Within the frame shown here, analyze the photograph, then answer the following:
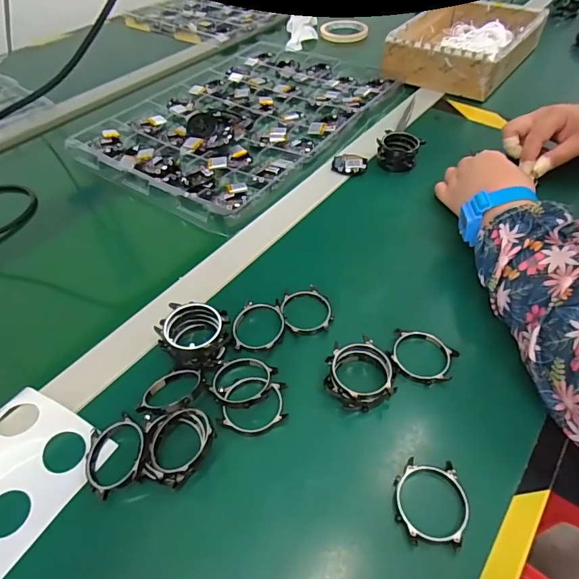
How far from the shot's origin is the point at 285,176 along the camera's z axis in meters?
0.52

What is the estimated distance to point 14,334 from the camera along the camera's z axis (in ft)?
1.77

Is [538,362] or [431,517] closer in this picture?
[431,517]

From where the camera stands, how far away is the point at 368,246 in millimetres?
447

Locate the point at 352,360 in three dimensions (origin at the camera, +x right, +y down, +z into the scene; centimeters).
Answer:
(5.2, 5.8, 34.9)

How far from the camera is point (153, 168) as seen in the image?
52.7 centimetres

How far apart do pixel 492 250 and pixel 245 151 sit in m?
0.34

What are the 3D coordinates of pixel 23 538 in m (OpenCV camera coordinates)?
(-0.170, 0.159, 0.273)

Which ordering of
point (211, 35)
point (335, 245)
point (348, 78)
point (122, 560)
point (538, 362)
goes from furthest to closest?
point (211, 35) → point (348, 78) → point (335, 245) → point (538, 362) → point (122, 560)

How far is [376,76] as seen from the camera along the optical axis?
0.70m

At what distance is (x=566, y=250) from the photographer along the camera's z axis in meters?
0.33

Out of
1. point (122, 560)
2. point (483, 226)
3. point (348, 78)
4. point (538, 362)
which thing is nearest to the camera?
point (122, 560)

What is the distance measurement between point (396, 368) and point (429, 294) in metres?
0.10

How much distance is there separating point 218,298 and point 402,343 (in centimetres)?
17.0

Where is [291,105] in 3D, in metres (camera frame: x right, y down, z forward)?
(0.004, -0.279, 0.649)

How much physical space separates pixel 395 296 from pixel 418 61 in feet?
1.48

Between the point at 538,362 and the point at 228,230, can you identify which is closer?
the point at 538,362

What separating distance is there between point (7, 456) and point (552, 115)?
61.0cm

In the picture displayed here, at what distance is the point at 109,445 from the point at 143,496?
4.9 cm

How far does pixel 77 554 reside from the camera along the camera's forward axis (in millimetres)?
259

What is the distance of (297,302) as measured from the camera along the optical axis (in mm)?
389

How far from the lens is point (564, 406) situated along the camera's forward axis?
304 mm

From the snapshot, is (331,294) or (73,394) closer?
(73,394)
